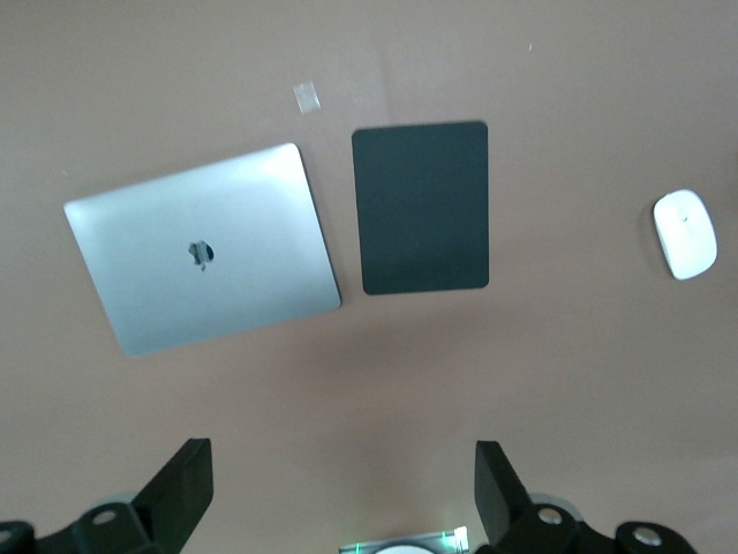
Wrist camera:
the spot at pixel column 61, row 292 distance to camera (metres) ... 0.59
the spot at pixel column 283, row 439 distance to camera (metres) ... 0.64
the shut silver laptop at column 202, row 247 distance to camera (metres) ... 0.56
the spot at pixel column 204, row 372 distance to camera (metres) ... 0.62
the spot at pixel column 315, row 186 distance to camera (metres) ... 0.55
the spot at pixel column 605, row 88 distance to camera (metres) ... 0.52
